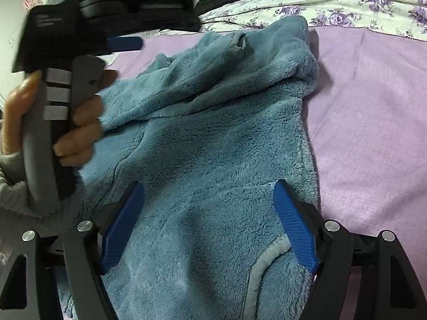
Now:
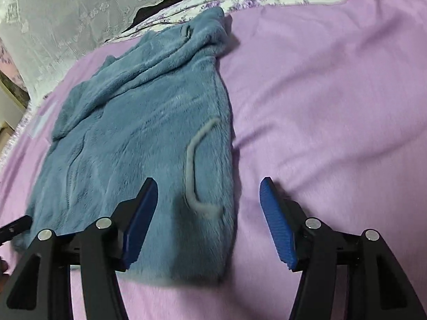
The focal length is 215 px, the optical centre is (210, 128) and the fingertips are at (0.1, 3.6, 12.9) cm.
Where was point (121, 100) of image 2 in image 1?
[169, 126]
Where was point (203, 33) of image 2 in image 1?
[287, 62]
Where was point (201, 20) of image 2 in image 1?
[279, 32]
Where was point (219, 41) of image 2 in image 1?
[308, 76]
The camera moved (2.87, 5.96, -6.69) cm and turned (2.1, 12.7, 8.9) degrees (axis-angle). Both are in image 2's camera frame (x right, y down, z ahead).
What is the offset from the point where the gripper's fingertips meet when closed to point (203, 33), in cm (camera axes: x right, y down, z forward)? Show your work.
Same point in image 1: (287, 62)
Lens distortion: too large to triangulate
Depth by eye: about 25.1 cm
Right of the camera: about -0.9 cm
Down from the camera: about -11.8 cm
From the fingertips = (right, down, depth) - fingertips = (-0.9, -11.8, 25.1) - (0.1, 3.6, 12.9) = (-1.0, -15.4, 12.2) cm
Between the fingers? no
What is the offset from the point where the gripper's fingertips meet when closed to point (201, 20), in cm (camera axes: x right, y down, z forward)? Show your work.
Same point in image 1: (279, 32)
Lens distortion: too large to triangulate
Depth by eye: about 30.1 cm
Right of the camera: about -1.3 cm
Down from the camera: about -16.6 cm
From the fingertips = (right, down, depth) - fingertips = (-1.3, -16.6, 30.1) - (0.1, 3.6, 12.9) = (-1.4, -20.2, 17.2) cm
Between the fingers? no
